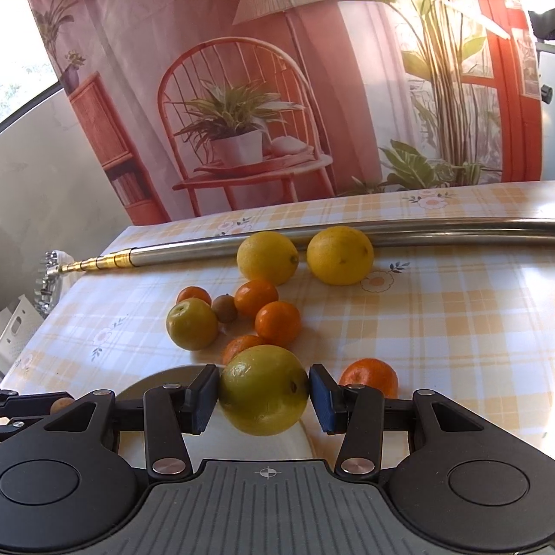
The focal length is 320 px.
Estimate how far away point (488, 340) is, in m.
0.20
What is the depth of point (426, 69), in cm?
44.2
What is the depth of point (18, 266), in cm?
113.8
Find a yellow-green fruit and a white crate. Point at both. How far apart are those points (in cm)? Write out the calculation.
Yellow-green fruit: at (264, 389), depth ≈ 12.0 cm
White crate: at (7, 335), depth ≈ 89.5 cm
Difference across the image ≈ 94.6 cm
Depth difference = 89.5 - 12.0 = 77.5 cm
Total distance = sqrt(difference across the image^2 + depth difference^2) = sqrt(94.6^2 + 77.5^2) = 122.3 cm
